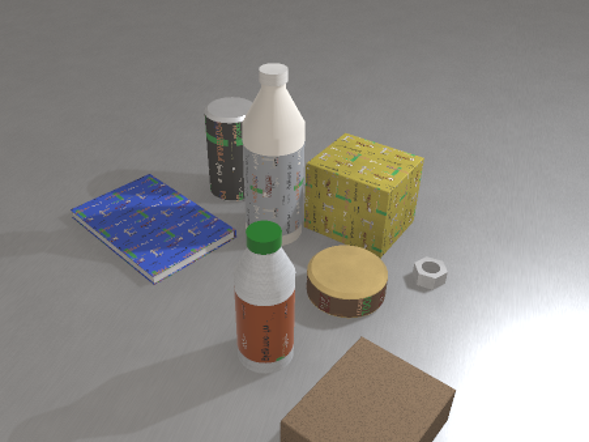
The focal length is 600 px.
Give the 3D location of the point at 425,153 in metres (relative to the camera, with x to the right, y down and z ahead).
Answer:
(0.193, -0.100, 0.902)

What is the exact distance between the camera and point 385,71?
114.8 centimetres

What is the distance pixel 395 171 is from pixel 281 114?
0.485 feet

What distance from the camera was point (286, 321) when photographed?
1.762 feet

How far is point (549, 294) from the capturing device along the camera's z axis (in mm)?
662

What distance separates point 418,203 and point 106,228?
398 millimetres

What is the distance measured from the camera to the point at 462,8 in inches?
57.37

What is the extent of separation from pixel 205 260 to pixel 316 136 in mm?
331

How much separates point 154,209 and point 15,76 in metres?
0.56

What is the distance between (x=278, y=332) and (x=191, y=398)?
0.10 meters

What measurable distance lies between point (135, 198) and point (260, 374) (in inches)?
12.69

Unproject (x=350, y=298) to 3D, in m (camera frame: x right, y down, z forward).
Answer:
(0.056, 0.078, 0.606)

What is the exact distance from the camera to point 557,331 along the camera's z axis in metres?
0.62

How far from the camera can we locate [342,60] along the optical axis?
1.19 metres

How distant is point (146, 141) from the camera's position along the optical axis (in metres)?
0.92

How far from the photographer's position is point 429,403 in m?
0.49

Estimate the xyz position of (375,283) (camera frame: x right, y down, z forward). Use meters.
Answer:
(0.083, 0.063, 0.619)

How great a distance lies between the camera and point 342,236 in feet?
2.36
